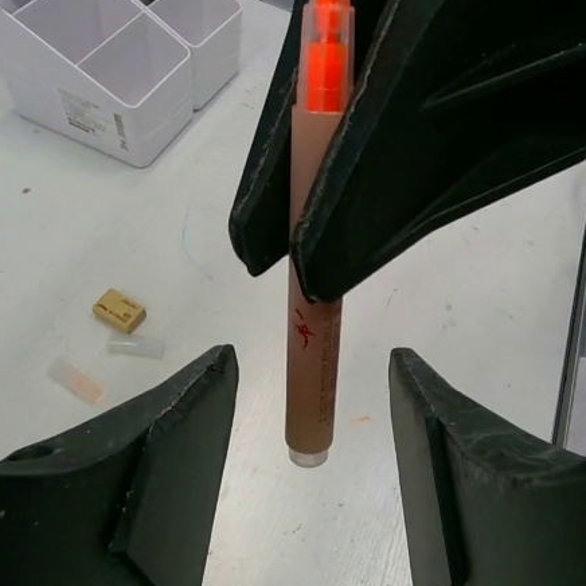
distance, fingertips to the marker at column 327, row 31 (inches)	3.4
